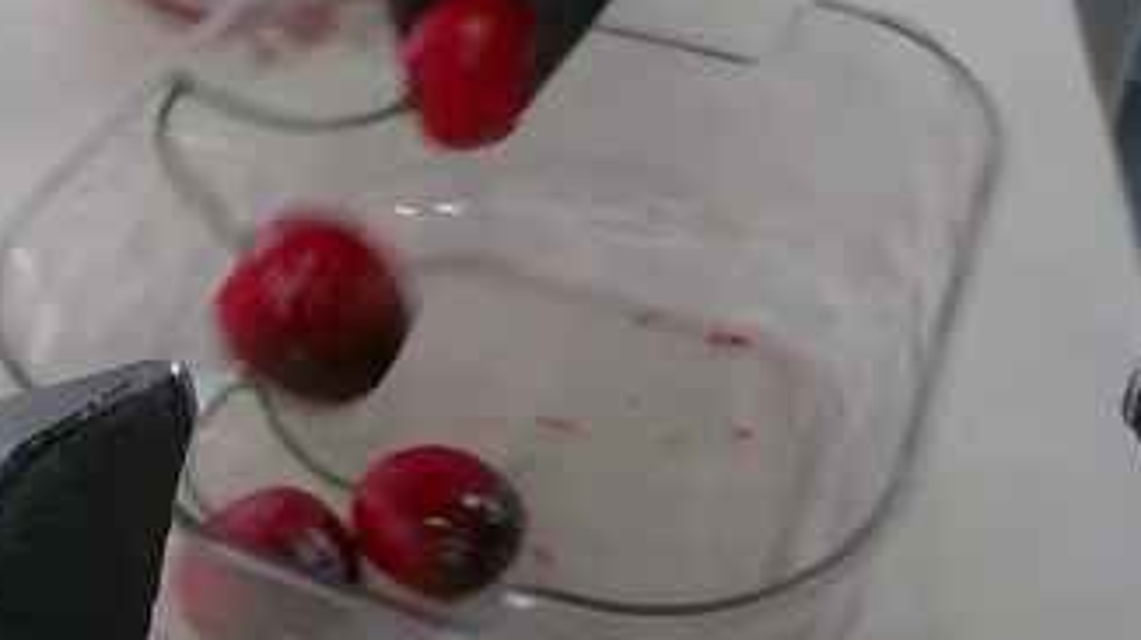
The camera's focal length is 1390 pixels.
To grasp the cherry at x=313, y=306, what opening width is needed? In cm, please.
I'd estimate 3.2 cm.

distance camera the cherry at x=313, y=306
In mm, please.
Estimated at 231 mm.

